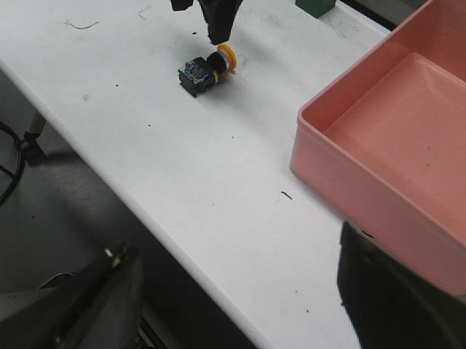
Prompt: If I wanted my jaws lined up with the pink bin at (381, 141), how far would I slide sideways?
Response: 185 millimetres to the right.

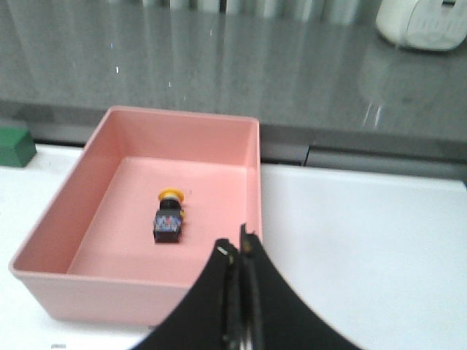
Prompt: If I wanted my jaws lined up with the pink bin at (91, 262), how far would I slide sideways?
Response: 183 millimetres to the left.

